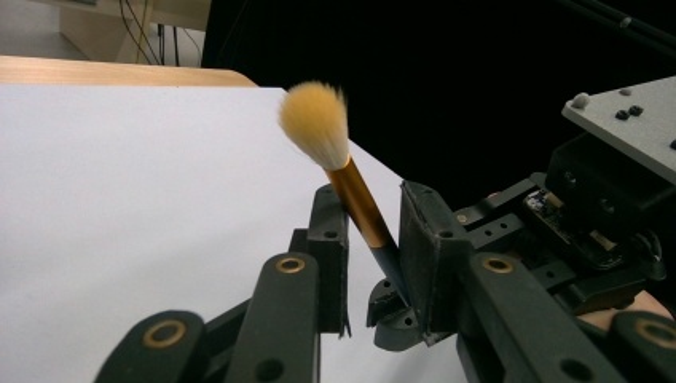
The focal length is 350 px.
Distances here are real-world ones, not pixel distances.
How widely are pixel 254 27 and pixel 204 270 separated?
1348mm

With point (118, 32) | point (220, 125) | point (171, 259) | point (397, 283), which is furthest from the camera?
point (118, 32)

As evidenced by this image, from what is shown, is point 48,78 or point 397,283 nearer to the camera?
point 397,283

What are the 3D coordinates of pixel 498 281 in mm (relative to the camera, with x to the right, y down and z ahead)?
(30, 17, 64)

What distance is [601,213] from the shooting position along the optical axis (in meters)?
0.146

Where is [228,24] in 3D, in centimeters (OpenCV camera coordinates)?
(-43.5, -66.2, 136.4)

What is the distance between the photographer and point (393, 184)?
48.7 centimetres

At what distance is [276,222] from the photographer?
0.313 meters

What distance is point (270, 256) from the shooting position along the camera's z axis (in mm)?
277

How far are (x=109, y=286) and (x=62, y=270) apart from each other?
26mm

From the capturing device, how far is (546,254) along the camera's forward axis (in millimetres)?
166

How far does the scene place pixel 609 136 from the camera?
0.133m

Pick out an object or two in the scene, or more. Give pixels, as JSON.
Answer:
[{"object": "makeup brush", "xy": [343, 169]}]

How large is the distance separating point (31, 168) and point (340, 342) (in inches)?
9.82

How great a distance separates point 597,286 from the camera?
0.145 meters

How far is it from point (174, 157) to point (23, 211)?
125 millimetres

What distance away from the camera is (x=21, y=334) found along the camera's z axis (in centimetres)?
16.5

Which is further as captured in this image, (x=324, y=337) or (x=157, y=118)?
(x=157, y=118)
